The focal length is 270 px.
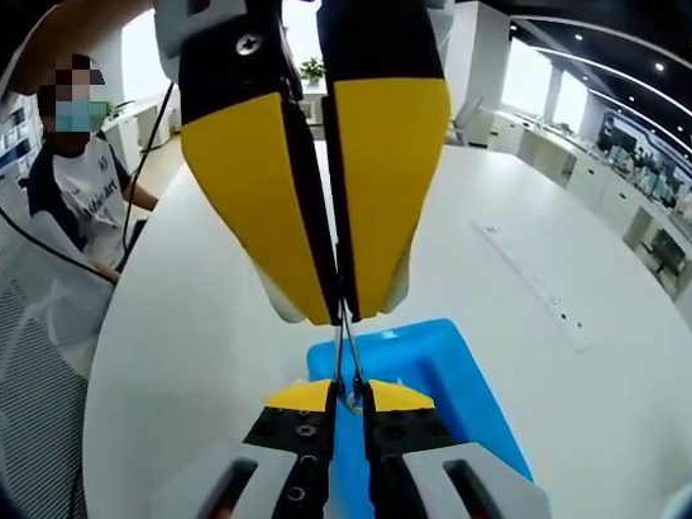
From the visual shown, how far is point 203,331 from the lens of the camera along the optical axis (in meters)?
0.241

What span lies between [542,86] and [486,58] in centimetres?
133.5

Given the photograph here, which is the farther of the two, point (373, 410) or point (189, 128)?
point (373, 410)

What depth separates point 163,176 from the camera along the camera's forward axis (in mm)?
2356

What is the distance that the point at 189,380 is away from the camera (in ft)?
0.650

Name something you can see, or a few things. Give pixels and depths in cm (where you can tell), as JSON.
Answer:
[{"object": "person", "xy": [80, 193]}, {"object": "container", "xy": [458, 390], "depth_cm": 18.8}]

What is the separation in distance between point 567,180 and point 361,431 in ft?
10.990

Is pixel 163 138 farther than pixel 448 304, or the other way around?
pixel 163 138

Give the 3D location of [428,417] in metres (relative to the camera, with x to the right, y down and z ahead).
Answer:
(0.026, 0.051, 0.073)

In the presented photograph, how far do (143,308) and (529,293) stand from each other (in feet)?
1.647

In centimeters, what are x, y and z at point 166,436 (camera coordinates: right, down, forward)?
(-15.5, 15.0, 15.2)

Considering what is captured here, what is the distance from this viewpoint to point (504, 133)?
8.474ft

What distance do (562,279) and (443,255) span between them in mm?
222

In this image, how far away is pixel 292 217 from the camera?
0.153 feet

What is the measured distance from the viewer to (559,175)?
221.0 centimetres

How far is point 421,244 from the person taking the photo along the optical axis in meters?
0.374

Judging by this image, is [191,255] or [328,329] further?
[191,255]

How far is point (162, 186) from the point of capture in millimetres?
2164
